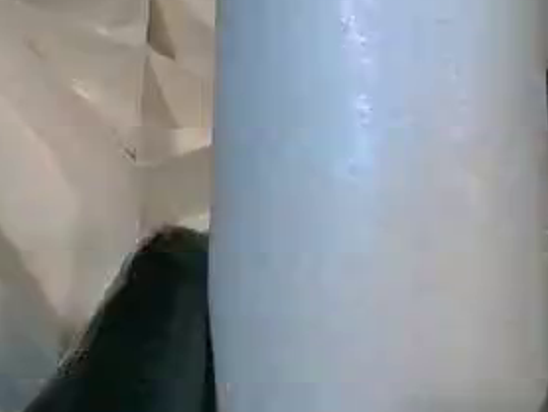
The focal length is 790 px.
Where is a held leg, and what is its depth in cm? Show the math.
Pixel: (379, 209)
Opposite edges: (215, 189), (545, 189)
Apparent size = 545 - 215 = 330 px
Physical size ~ 3.7 cm
Distance = focal length * physical size / apparent size = 790 * 3.7 / 330 = 8.9 cm
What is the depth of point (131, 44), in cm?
43.6
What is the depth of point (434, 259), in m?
0.081
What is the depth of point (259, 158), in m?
0.085
